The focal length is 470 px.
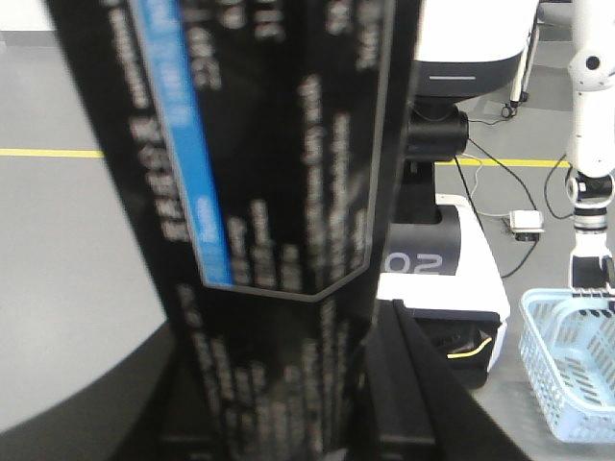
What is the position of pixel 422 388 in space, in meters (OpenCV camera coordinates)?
(0.021, 0.030, 0.081)

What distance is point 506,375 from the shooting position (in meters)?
1.265

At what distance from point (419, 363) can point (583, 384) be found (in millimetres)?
1306

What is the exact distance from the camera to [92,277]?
154.5 centimetres

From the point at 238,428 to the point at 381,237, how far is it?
4.1 centimetres

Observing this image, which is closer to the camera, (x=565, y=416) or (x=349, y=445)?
(x=349, y=445)

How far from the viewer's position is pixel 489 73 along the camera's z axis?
79.7 centimetres

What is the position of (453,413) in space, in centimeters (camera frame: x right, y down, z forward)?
(2.4, 3.2, 7.5)

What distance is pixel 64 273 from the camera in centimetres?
156.3

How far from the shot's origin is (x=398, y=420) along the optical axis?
75 millimetres

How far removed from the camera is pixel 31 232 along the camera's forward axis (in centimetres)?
173.0

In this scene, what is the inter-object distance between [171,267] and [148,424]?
1.10 inches

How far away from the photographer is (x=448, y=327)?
1108mm

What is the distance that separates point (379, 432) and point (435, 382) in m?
0.015

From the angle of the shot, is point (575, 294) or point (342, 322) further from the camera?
point (575, 294)

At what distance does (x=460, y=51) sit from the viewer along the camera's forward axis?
780 mm

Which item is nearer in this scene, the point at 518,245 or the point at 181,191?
the point at 181,191

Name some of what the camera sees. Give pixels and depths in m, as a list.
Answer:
- pale blue slatted plastic basket (572,369): 1.182 m
